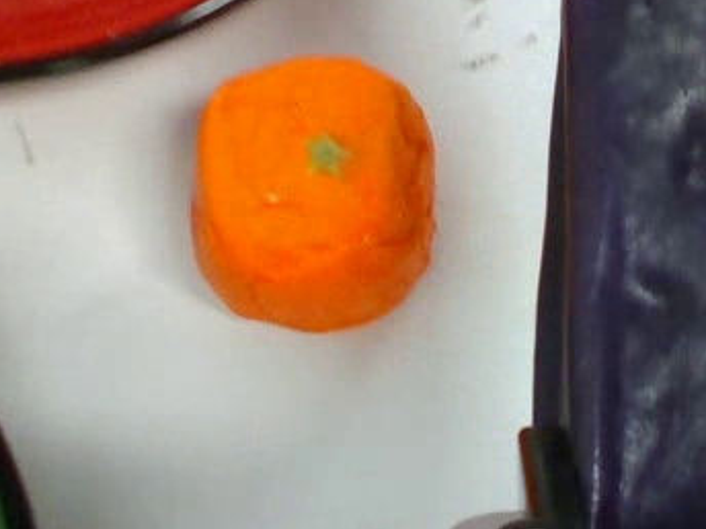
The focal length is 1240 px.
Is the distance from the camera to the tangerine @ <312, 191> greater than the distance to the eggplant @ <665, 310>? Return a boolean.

true

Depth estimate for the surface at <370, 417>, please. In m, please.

0.30 m

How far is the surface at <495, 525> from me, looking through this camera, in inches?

6 in

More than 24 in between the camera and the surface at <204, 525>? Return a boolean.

false

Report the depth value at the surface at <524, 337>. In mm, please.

307 mm

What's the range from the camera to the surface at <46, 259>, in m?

0.31 m

